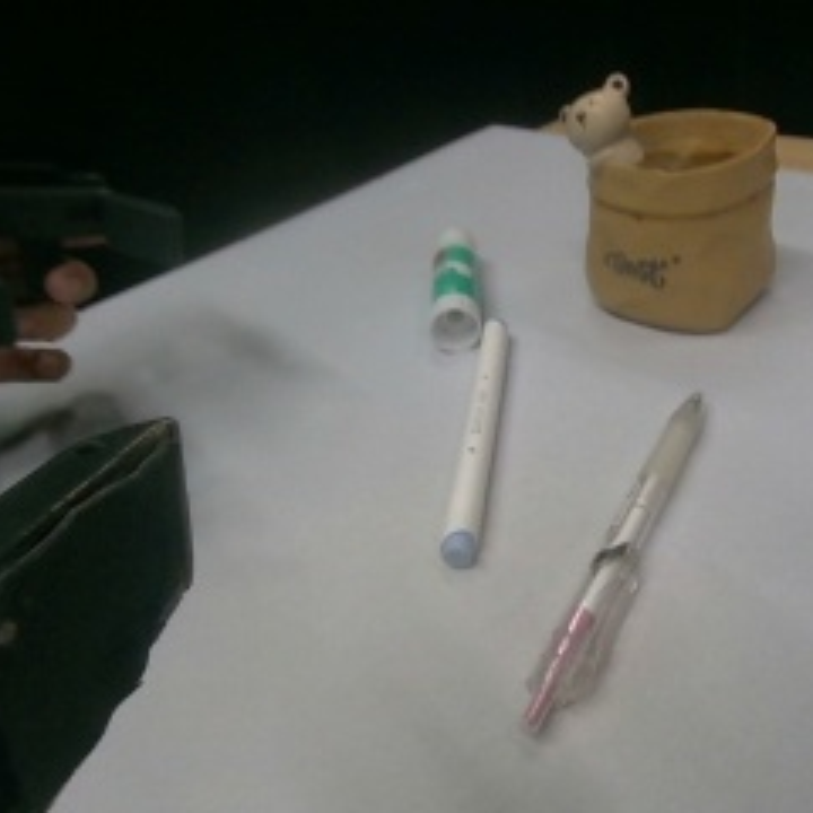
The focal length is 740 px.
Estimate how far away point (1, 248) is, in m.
0.329
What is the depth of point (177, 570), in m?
0.081
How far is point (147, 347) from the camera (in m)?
0.436
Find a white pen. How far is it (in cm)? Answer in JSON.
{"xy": [479, 442], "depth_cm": 28.3}
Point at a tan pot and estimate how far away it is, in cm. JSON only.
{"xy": [679, 242], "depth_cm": 30.2}
